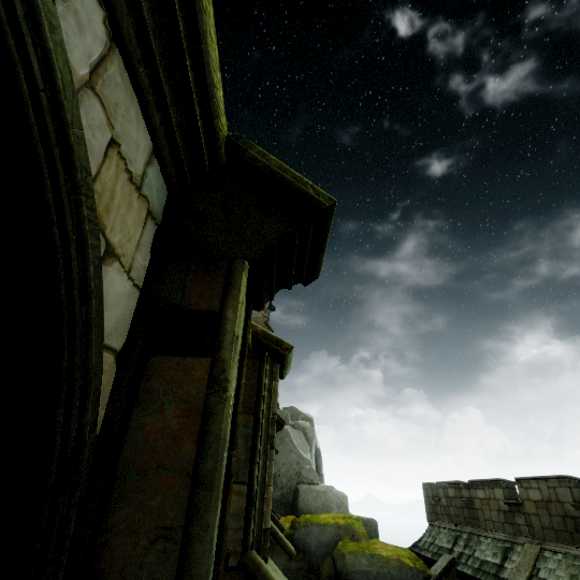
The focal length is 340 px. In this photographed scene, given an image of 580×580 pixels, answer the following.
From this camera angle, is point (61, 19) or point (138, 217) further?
point (138, 217)

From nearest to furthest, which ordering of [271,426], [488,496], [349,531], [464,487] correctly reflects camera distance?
1. [271,426]
2. [488,496]
3. [464,487]
4. [349,531]

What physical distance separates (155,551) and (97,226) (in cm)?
98

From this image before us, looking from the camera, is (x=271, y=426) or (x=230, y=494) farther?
(x=271, y=426)

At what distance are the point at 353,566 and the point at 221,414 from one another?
852 inches

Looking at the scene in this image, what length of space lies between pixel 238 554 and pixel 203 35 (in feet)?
13.2

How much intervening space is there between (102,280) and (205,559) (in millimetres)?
891

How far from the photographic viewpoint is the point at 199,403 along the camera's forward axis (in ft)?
4.04

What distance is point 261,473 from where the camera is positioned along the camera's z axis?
12.3ft

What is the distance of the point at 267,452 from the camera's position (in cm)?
385

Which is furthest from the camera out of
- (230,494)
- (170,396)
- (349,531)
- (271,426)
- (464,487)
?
(349,531)

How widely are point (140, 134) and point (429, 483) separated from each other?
80.7ft

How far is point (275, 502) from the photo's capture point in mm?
25708

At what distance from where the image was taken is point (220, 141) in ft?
5.56

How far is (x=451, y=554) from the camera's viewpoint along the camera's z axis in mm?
15904

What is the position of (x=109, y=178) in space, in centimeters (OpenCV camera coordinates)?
(-60, -37, 114)

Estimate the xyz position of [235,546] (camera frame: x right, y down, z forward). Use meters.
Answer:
(-0.53, 2.48, 3.32)

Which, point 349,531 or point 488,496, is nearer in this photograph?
point 488,496

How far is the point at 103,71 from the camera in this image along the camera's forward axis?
1070mm

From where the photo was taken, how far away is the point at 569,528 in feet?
35.9

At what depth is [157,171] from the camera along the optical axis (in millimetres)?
1553

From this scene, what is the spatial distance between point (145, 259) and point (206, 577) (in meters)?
1.15

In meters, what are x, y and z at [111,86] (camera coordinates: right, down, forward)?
(-0.58, -0.67, 1.12)
